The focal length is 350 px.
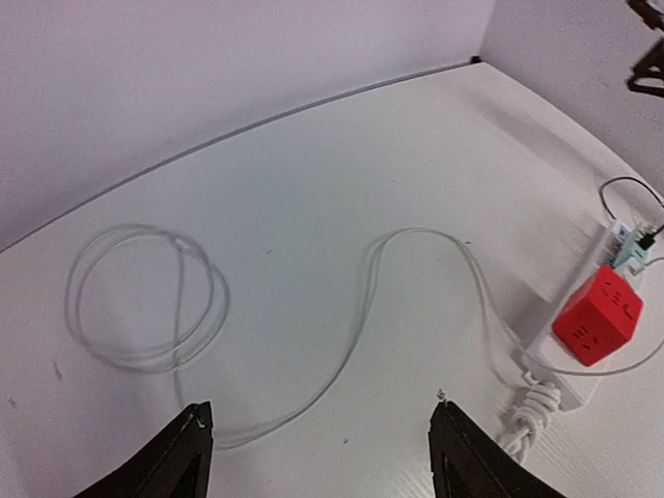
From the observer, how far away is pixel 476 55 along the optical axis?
74.8cm

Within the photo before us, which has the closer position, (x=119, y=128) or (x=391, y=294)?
(x=391, y=294)

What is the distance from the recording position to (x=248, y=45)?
394mm

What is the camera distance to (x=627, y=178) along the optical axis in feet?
1.656

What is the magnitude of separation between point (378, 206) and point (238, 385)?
0.241m

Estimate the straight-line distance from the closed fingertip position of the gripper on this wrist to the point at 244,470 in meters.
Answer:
0.186

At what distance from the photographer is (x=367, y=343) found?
296 millimetres

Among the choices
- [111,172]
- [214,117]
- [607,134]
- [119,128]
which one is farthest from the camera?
[607,134]

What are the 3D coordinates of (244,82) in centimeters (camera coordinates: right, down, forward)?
(-10.4, -21.4, 43.3)

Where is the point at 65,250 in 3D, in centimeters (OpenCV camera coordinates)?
(-28.7, 0.9, 32.5)

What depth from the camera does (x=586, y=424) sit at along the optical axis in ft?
0.808

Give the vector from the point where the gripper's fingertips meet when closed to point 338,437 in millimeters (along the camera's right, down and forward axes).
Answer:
(13, 98, 153)

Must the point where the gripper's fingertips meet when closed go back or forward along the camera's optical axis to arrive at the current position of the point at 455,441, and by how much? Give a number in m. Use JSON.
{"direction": "back", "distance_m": 0.021}

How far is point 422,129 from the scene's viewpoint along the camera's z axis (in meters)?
0.500

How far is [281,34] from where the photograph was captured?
0.412m

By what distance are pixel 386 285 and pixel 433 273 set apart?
0.174 feet

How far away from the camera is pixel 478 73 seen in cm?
67.2

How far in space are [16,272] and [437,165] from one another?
54.7cm

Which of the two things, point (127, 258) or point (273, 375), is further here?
point (127, 258)

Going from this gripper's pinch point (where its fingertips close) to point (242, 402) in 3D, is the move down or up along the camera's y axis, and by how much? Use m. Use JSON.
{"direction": "down", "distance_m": 0.074}

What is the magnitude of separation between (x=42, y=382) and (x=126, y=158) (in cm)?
28.2

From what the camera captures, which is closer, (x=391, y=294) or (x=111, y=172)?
(x=391, y=294)

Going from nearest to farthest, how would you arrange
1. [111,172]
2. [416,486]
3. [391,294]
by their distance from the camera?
[416,486]
[391,294]
[111,172]

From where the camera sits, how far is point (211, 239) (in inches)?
13.80

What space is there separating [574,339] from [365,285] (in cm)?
20.7

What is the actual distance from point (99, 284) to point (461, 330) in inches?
14.05

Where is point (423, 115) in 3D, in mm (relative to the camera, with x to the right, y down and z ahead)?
(162, -203, 524)
